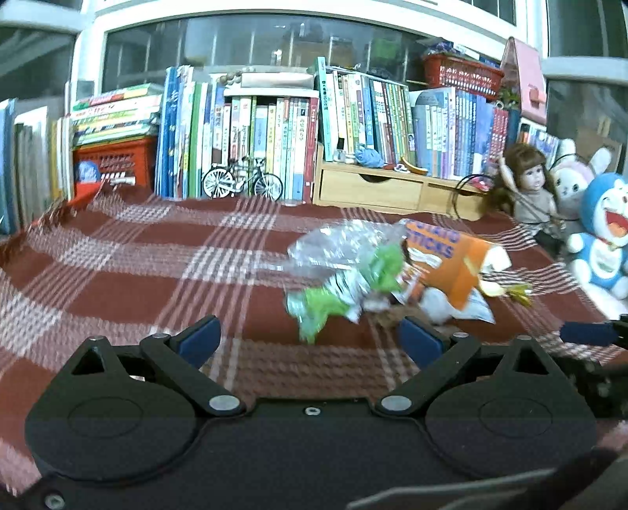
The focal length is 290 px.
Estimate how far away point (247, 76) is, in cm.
55.1
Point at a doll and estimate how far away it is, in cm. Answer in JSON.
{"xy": [524, 192], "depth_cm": 53.4}
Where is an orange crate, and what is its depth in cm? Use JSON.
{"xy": [443, 70], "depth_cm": 57.2}
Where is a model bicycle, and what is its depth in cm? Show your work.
Pixel: (223, 181)
Edge pixels: (204, 176), (281, 179)
Size in the image = √((281 − 204)² + (179 − 176)²) = 77 px
Physical size ≈ 16.9 cm
Depth = focal length × physical size ÷ size in the image = 290 × 16.9 ÷ 77 = 63.6 cm
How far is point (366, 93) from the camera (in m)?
0.599
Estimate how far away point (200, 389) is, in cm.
6.3
